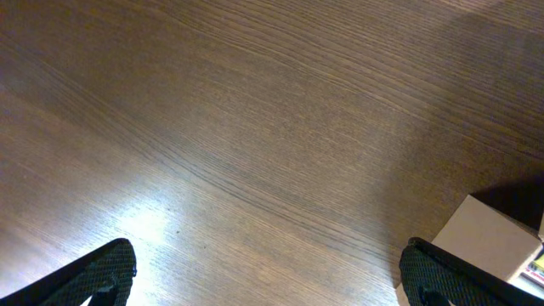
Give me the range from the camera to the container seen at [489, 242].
Looking through the camera, the container seen at [489, 242] is about 21.9 centimeters away.
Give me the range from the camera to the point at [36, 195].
Looking through the camera, the point at [36, 195] is about 41.6 centimeters away.
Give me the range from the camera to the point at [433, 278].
Looking through the camera, the point at [433, 278] is about 7.7 centimeters away.
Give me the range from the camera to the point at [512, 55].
Looking through the camera, the point at [512, 55] is about 25.2 centimeters away.
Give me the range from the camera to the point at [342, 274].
Looking through the camera, the point at [342, 274] is about 32.3 centimeters away.
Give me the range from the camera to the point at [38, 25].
Looking through the camera, the point at [38, 25] is about 36.7 centimeters away.
